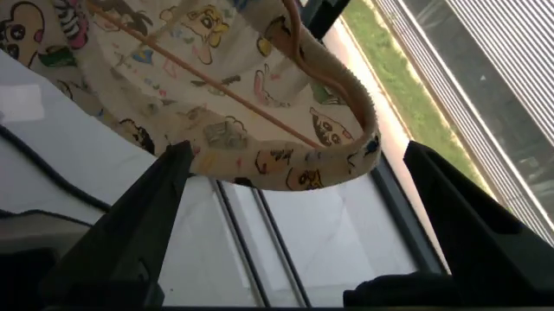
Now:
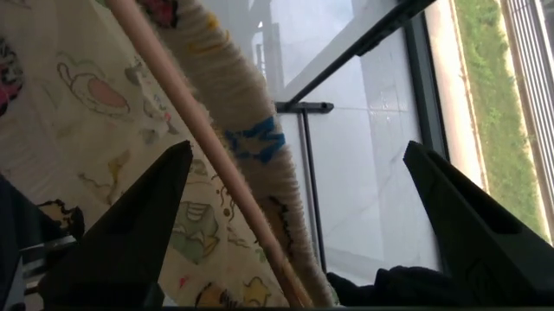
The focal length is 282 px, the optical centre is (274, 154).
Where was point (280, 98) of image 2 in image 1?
hidden
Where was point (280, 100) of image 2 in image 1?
hidden
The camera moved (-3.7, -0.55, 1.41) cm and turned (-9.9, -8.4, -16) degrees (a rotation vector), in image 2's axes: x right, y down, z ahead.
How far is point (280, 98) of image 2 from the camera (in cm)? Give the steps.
In image 1: hidden, so can't triangulate
Depth ≈ 96.9 cm
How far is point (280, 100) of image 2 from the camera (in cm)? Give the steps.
In image 1: hidden, so can't triangulate
Depth ≈ 97.3 cm
